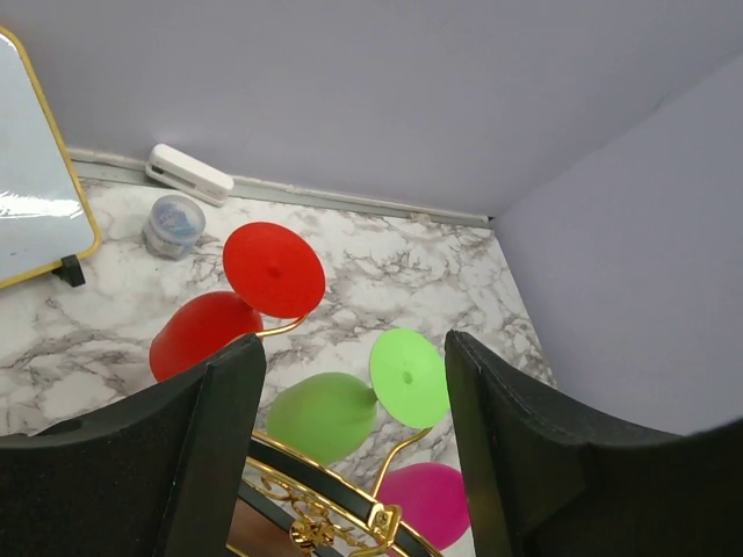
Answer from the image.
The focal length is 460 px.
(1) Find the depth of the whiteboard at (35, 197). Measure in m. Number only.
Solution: 0.421
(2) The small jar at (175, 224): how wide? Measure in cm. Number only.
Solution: 5.8
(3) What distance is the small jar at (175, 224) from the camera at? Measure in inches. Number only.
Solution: 19.9
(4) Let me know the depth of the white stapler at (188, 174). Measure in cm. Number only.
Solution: 57.3
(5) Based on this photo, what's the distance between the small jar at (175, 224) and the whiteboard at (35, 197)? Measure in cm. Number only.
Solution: 12.8
